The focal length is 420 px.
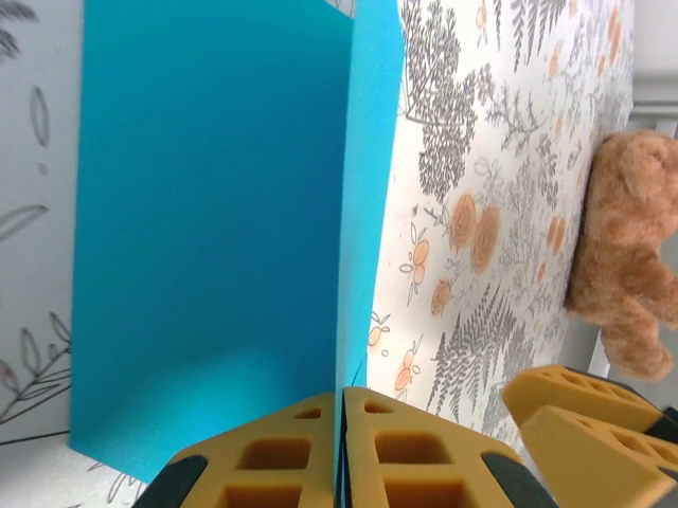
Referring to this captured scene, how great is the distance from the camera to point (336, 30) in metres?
0.106

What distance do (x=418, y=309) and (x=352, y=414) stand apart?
12.1 cm

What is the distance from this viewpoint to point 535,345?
1.456 feet

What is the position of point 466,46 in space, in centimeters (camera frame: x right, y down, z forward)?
(5.4, -8.6, 17.1)

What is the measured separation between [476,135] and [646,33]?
54.9cm

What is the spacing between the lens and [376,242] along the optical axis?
0.146 meters

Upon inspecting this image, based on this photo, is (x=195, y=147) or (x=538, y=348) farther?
(x=538, y=348)

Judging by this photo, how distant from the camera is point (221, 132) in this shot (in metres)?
0.093

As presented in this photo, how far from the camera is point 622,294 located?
1.513 feet

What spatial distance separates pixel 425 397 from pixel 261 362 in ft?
0.447

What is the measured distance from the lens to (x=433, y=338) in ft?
0.701

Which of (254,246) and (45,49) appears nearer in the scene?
(45,49)

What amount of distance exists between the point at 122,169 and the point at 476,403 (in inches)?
11.77

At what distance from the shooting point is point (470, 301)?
0.806 feet

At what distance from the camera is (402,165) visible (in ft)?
0.499

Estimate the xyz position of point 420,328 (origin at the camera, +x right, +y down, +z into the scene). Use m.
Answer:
(0.041, 0.035, 0.198)

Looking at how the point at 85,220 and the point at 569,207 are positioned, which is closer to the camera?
the point at 85,220

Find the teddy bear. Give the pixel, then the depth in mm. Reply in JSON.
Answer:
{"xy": [629, 265], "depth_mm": 448}

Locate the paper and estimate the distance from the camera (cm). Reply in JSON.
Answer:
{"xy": [212, 234], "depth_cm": 9.7}
